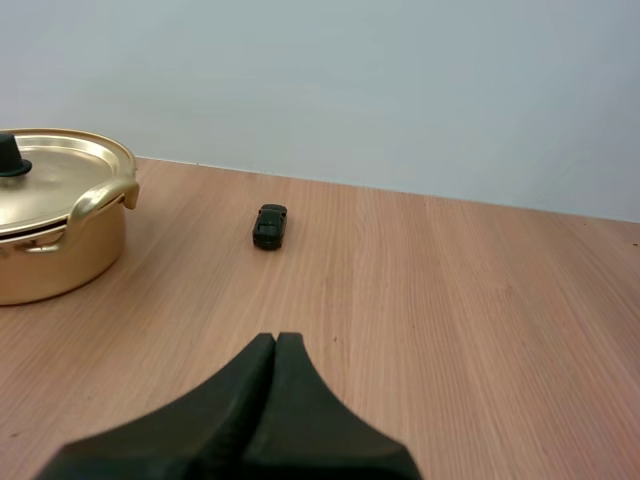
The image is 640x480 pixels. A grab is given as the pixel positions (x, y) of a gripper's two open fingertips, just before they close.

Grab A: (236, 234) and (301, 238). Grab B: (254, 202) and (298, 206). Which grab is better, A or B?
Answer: A

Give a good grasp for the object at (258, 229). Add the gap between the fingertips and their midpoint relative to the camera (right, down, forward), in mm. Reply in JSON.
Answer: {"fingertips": [[246, 227], [295, 231]], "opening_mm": 47, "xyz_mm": [-50, -14, 379]}

